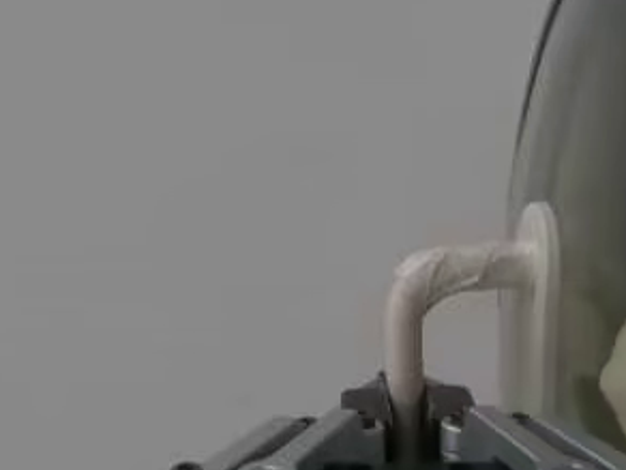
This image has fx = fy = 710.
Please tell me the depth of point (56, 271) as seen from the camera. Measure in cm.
around 48.8 centimeters
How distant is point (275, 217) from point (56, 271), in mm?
around 151 millimeters
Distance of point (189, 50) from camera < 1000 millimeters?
yes
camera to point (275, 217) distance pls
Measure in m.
around 0.498 meters
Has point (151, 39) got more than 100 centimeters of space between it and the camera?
no
